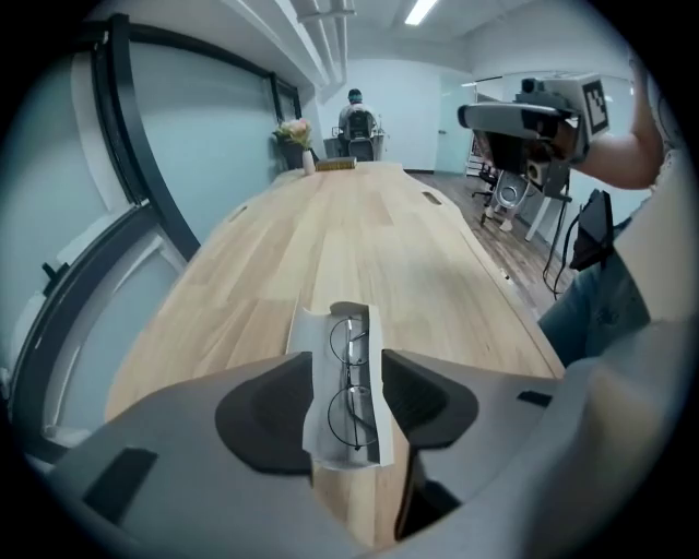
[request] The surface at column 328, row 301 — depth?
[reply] 22.0 cm
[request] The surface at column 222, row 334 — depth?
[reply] 19.1 cm
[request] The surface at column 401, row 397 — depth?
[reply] 7.1 cm
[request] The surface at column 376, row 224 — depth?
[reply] 35.5 cm
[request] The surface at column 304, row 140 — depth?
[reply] 66.5 cm
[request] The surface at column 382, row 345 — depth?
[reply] 15.6 cm
